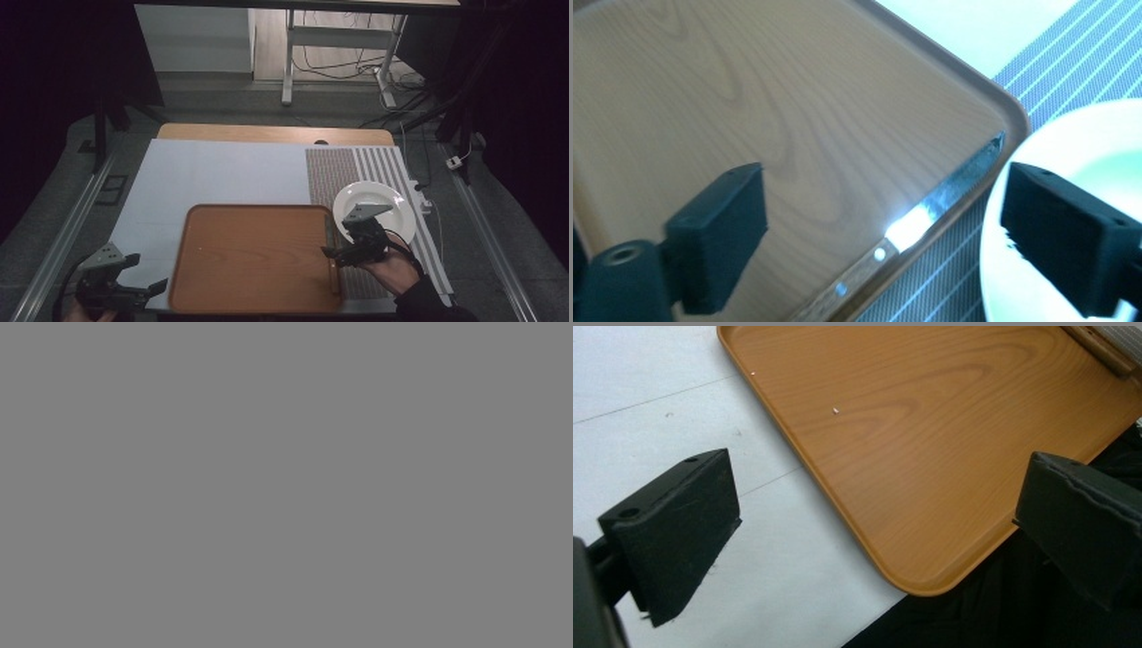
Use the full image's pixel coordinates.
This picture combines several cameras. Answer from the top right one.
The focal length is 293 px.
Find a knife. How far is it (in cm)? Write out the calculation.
Location: (938, 197)
Edge pixels: (894, 222), (912, 243)
Apparent size = √((912 - 894)² + (243 - 222)²) = 28 px
True size ≈ 1.6 cm
Depth = focal length × true size / apparent size = 293 × 1.6 / 28 = 16.7 cm
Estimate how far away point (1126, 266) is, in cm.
6.2
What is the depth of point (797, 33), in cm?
25.1
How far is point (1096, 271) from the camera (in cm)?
6.4
